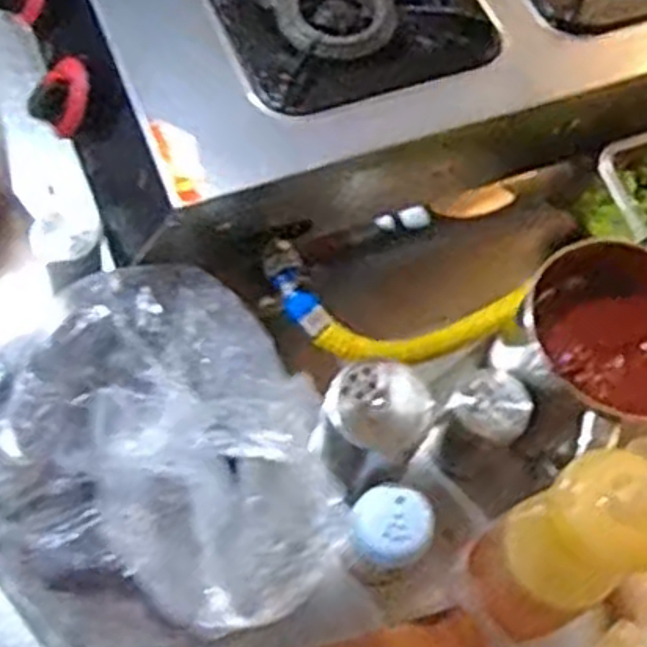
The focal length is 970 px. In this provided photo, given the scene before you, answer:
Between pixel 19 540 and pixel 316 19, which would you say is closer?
pixel 19 540

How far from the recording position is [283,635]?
0.632 metres

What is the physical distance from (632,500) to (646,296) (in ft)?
0.630

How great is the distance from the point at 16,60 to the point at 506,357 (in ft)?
1.552

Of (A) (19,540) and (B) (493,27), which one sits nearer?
(A) (19,540)

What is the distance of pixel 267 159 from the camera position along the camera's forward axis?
2.417ft

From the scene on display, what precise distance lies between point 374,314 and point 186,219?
0.246 m

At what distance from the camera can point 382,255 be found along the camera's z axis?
2.627 feet

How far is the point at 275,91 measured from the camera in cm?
62.9

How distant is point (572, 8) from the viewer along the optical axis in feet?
2.289

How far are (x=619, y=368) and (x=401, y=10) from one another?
11.41 inches

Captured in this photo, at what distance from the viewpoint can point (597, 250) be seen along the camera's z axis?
658 millimetres

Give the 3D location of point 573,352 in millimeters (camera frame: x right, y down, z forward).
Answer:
(161, 17, 660)

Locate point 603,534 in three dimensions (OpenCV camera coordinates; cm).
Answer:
(14.0, 10.5, 52.2)

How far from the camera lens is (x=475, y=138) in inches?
27.61

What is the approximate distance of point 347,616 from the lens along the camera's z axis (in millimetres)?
648

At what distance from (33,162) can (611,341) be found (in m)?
0.449

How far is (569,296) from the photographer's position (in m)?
0.662

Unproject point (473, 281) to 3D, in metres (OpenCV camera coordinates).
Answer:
(0.122, -0.036, 0.819)

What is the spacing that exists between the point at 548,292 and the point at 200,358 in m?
0.236
